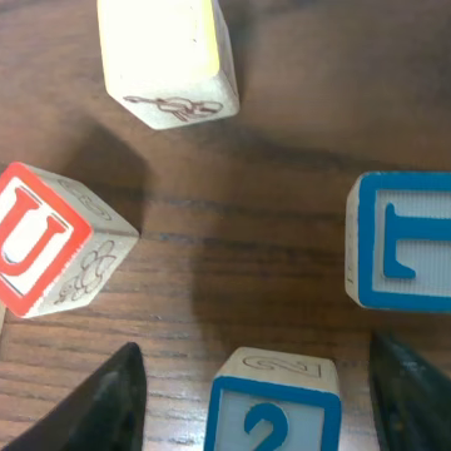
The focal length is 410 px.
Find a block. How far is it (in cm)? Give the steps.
Location: (422, 261)
Edges: (423, 311), (426, 174)
Size in the image = √((426 - 423)² + (311 - 174)²) = 137 px
Physical size ≈ 3.0 cm
Depth = focal length · physical size / size in the image = 410 · 3.0 / 137 = 9.0 cm
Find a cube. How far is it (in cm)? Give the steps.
Location: (276, 401)
Edges: (211, 399), (340, 399)
Size in the image = 340 - 211 = 129 px
Physical size ≈ 2.9 cm
Depth = focal length · physical size / size in the image = 410 · 2.9 / 129 = 9.2 cm
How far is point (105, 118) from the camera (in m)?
0.137
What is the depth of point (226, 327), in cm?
12.4
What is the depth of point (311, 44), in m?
0.129
